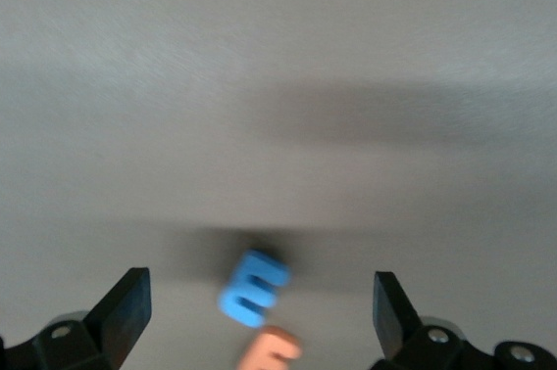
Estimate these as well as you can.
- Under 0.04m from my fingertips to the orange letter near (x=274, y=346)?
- No
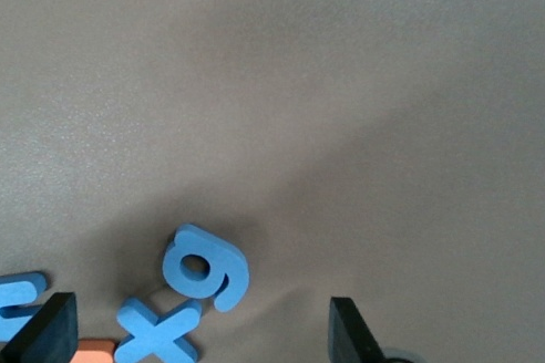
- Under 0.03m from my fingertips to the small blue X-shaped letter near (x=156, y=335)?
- Yes
